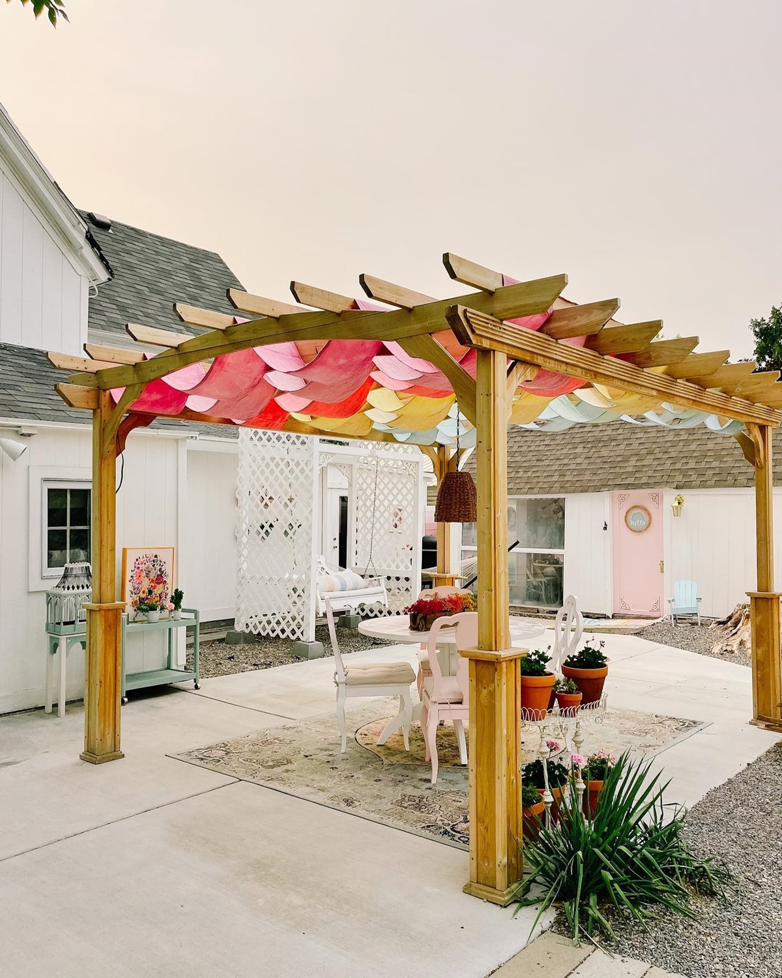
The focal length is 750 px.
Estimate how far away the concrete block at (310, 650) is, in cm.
853.1
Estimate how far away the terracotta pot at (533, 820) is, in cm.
336.7
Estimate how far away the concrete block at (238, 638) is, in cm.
923.4
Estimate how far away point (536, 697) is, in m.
3.887
